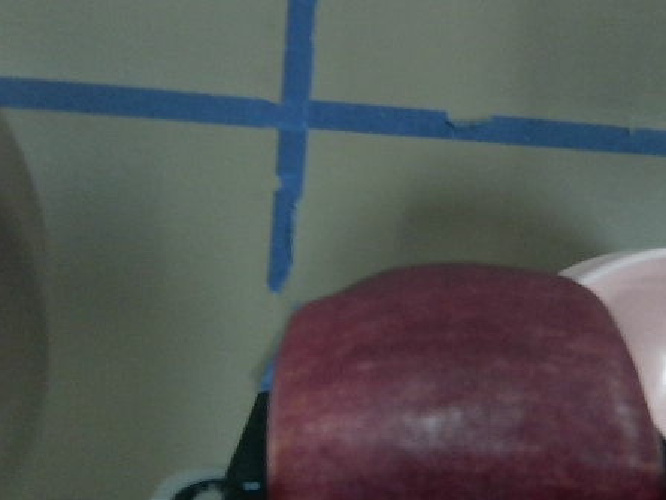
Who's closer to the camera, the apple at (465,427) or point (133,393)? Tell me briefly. The apple at (465,427) is closest.
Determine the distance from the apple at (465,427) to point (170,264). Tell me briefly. About 15.7 cm apart.
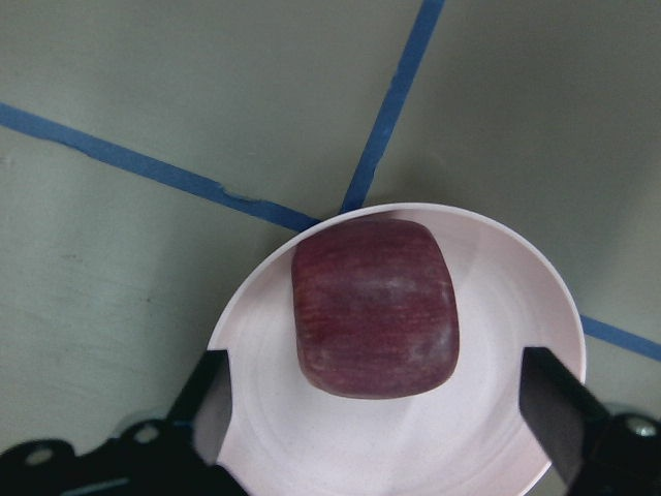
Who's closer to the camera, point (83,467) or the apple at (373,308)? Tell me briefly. Point (83,467) is closest.
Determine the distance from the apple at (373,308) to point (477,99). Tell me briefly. About 12.5 cm apart.
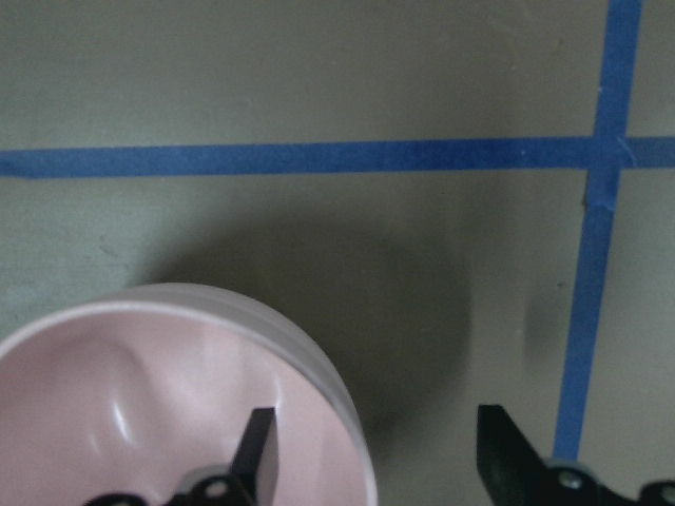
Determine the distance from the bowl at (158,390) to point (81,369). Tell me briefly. About 3.0 cm apart.
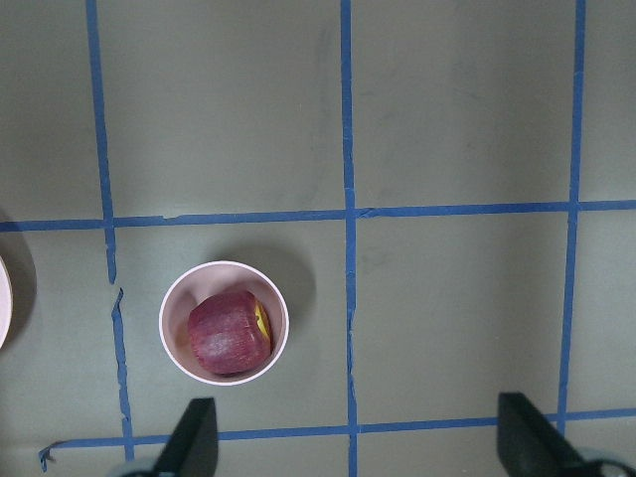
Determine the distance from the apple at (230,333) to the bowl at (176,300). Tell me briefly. About 6.2 cm apart.
